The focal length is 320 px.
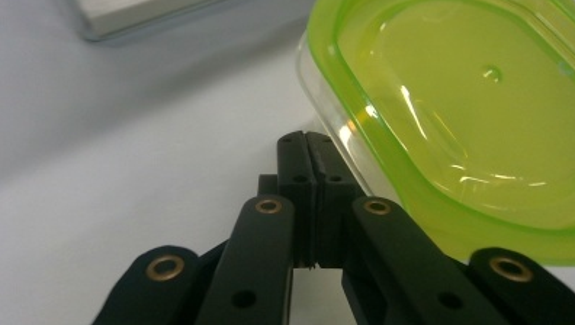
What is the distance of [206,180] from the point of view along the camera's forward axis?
4.86 inches

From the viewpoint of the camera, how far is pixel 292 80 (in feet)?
0.499

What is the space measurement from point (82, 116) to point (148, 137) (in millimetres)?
28

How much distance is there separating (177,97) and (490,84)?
158 millimetres

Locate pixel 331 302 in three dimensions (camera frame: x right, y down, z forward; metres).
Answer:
(0.016, 0.050, 0.112)

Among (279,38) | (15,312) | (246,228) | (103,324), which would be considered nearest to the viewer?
(103,324)

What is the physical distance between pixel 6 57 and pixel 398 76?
0.578ft

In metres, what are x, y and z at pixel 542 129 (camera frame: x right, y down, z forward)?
(0.128, -0.016, 0.159)

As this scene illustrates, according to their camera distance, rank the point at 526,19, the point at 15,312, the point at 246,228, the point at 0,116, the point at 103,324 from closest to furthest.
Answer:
the point at 103,324
the point at 246,228
the point at 15,312
the point at 0,116
the point at 526,19

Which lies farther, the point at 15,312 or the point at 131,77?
the point at 131,77

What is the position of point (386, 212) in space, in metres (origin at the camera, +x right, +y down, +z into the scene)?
(0.023, 0.012, 0.074)

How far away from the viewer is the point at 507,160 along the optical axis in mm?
142

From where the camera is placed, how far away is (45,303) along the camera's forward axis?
97 mm

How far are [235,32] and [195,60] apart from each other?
2.7 centimetres

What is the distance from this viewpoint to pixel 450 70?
167 mm

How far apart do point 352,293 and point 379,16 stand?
150 mm

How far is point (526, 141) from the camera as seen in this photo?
15.2 centimetres

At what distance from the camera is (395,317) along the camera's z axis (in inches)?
2.12

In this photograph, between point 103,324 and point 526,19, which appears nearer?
point 103,324

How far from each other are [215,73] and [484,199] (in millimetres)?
127

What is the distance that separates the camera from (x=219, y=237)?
0.115 meters

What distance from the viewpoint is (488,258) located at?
6.2cm

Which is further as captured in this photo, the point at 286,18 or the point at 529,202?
the point at 286,18
